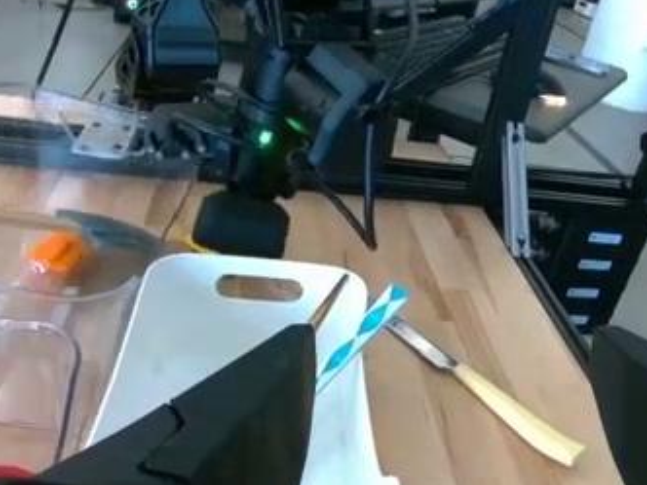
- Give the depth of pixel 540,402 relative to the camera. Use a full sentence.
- The depth of pixel 540,402 is 0.458 m.
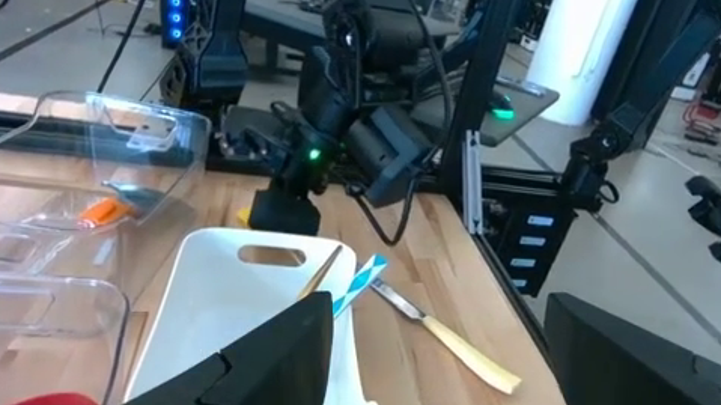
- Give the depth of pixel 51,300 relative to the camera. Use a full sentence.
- The depth of pixel 51,300 is 0.418 m.
